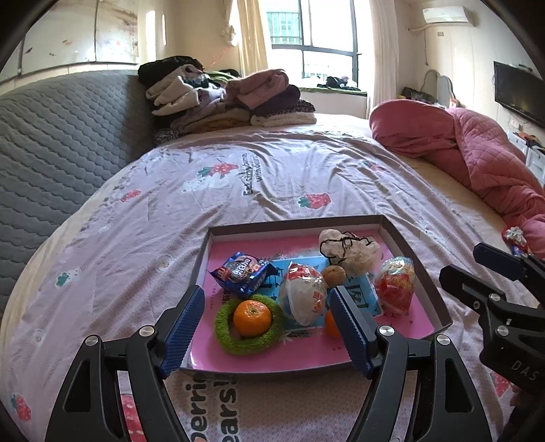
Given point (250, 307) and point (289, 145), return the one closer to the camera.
point (250, 307)
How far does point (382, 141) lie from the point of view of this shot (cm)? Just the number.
71.2
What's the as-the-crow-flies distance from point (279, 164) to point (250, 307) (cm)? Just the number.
45.3
